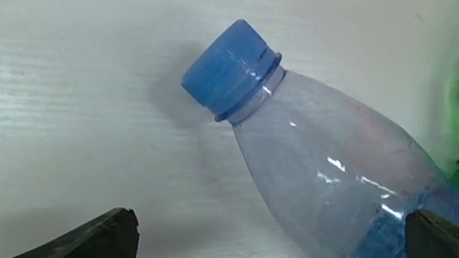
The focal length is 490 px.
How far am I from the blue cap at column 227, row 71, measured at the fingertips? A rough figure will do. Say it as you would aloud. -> Five centimetres.
